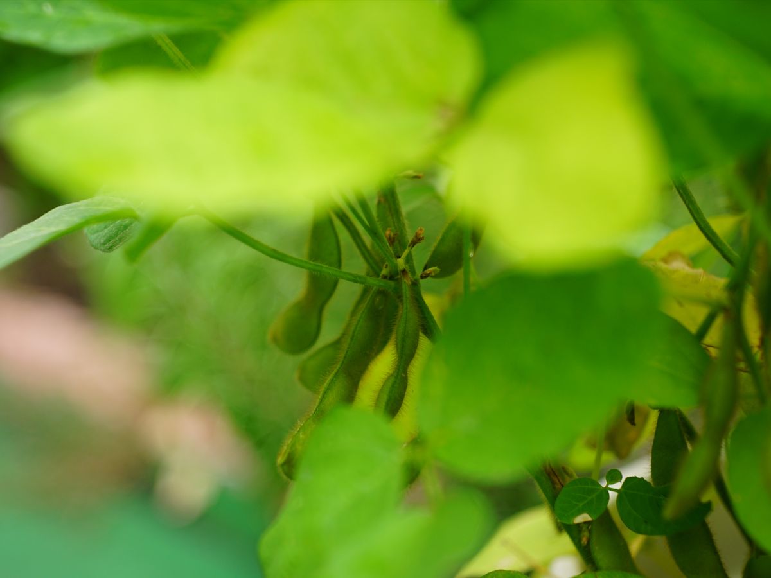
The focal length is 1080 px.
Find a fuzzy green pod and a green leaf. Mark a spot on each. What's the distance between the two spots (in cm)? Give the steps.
Fuzzy green pod: at (712, 429), depth ≈ 24.4 cm
Green leaf: at (524, 370), depth ≈ 21.1 cm
Gap in the image plane ≈ 4.9 cm
Depth gap = 24.4 - 21.1 = 3.3 cm
Distance = √(gap in the image plane² + depth gap²) = √(4.9² + 3.3²) = 5.9 cm
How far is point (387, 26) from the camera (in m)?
0.202
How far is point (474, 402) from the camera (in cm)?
21.7
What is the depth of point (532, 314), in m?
0.210
